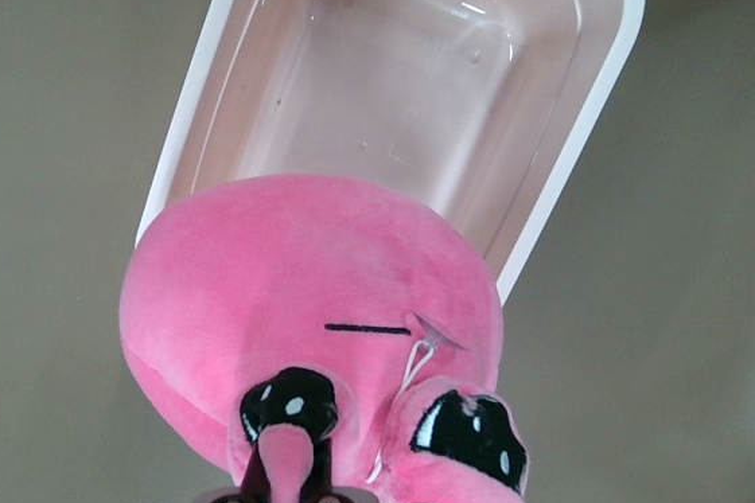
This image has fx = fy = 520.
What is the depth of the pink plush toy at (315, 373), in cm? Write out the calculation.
Physical size ≈ 14.3 cm
Endpoints: (155, 405), (501, 338)
Apparent size = √((501 - 155)² + (405 - 338)²) = 352 px
Depth = focal length · physical size / apparent size = 520 · 14.3 / 352 = 21.1 cm
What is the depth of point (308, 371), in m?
0.17
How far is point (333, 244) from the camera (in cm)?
21.2
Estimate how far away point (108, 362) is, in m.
0.50
